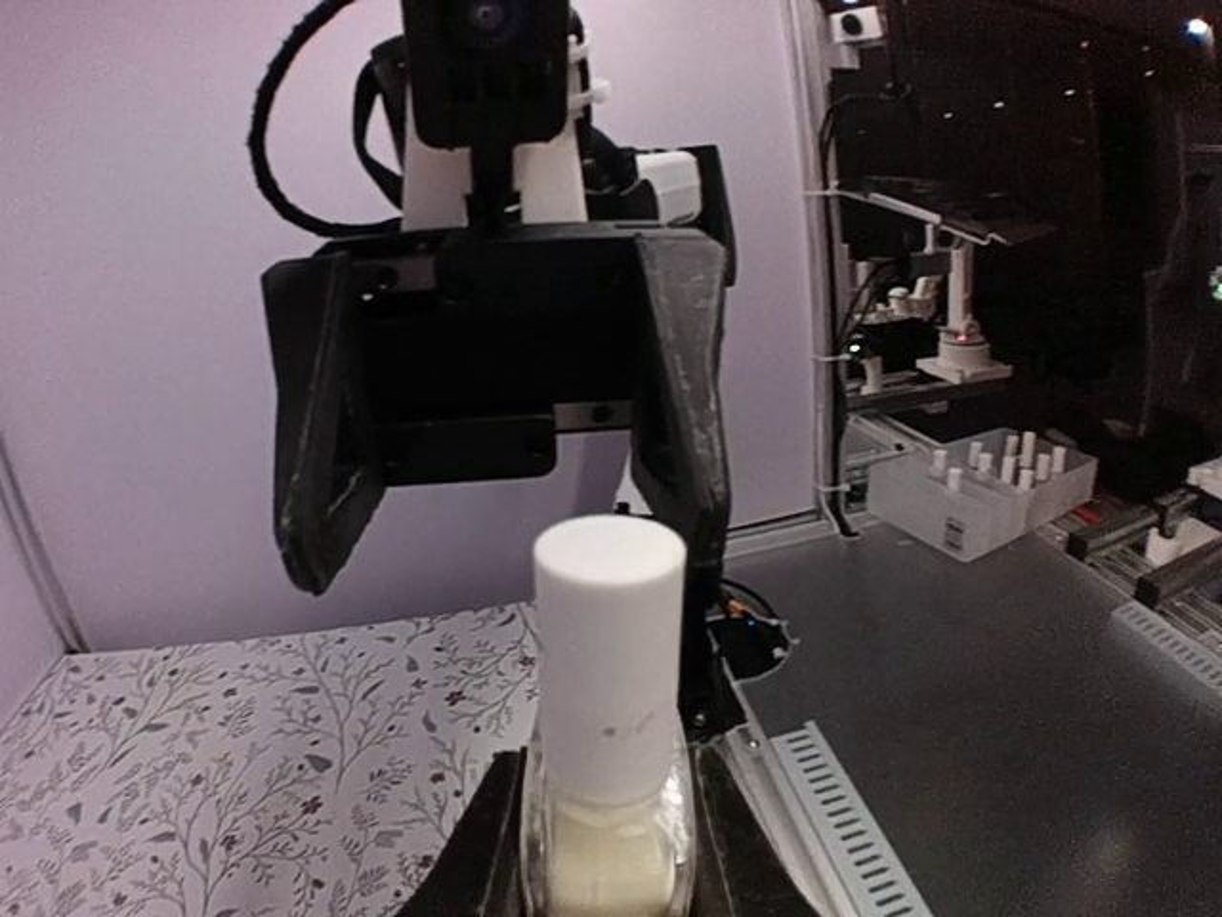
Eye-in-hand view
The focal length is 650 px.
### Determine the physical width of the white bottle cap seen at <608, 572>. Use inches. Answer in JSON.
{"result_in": 0.6}

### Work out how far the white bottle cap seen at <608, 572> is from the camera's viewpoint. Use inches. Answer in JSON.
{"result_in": 2.4}

